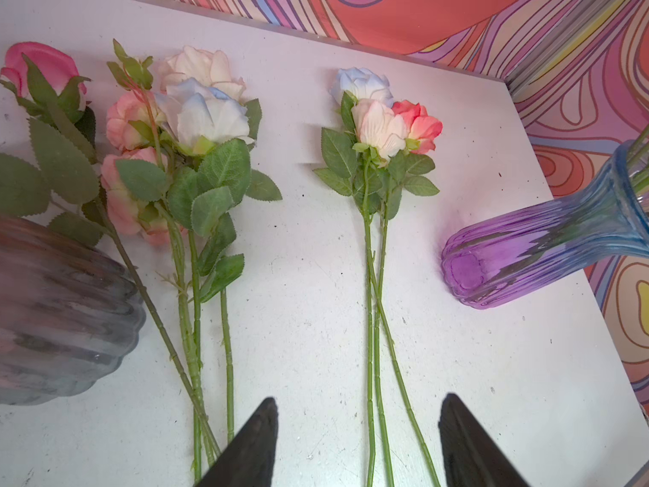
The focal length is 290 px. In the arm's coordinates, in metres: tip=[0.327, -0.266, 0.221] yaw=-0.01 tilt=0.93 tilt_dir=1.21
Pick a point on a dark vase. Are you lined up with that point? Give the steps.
Dark vase: pixel (34, 310)
Going straight down, the gripper lands at: (262, 392)
Error right in the image ≈ -0.123 m
Error up in the image ≈ 0.040 m
Image right, in the arm's axes = (cos(yaw), sin(yaw)) = (cos(-0.01), sin(-0.01)) = (1.000, -0.010)
Image up, in the arm's axes = (-sin(yaw), cos(yaw)) = (0.010, 1.000)
Move = error right × image right + error up × image up = -0.123 × (1.000, -0.010) + 0.040 × (0.010, 1.000) = (-0.123, 0.041) m
Goal = tip + move = (0.327, -0.266) + (-0.123, 0.041) = (0.204, -0.225) m
Distance to move = √((-0.123)² + 0.041²) = 0.130 m
Lined up (within 0.02 m)? 0.130 ≥ 0.02, so no
